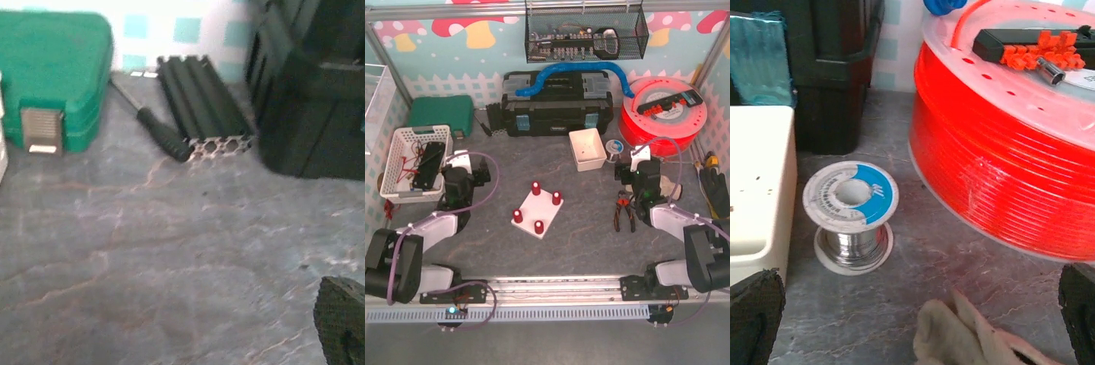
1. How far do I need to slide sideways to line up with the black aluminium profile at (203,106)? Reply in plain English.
Looks like 6.2 cm to the right.
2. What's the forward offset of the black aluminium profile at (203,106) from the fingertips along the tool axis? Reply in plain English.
Roughly 29.8 cm.
